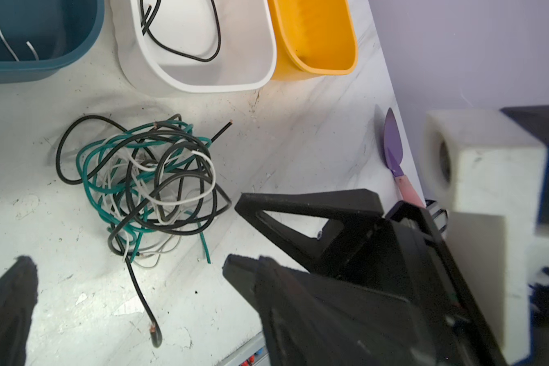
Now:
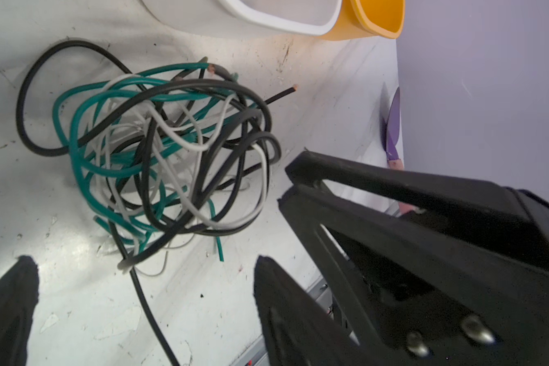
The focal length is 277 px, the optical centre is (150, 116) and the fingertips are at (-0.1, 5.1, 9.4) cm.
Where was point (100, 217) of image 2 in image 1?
[107, 225]
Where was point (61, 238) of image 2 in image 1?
[86, 241]
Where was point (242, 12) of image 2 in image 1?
[184, 89]
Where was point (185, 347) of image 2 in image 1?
[185, 333]
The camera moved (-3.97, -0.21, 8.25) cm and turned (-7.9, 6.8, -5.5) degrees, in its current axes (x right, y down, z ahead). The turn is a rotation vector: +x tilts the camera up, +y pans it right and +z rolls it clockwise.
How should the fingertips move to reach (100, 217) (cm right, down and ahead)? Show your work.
Match in image 1: (107, 225)
Lens distortion: small, but non-square pixels can throw off triangulation
Depth by eye ≈ 15.5 cm
Right of the camera ≈ -2.8 cm
Down from the camera ≈ 5.3 cm
From the fingertips = (right, down, depth) - fingertips = (-2.8, 5.3, 15.5) - (-0.1, 5.1, 9.4) = (-2.7, 0.2, 6.1) cm
Between the fingers? no
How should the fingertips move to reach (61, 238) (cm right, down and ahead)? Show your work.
Match in image 1: (86, 241)
Lens distortion: small, but non-square pixels can throw off triangulation
Depth by eye ≈ 14.4 cm
Right of the camera ≈ -4.6 cm
Down from the camera ≈ 5.9 cm
From the fingertips = (right, down, depth) - fingertips = (-4.6, 5.9, 14.4) - (-0.1, 5.1, 9.4) = (-4.5, 0.8, 5.0) cm
Between the fingers? no
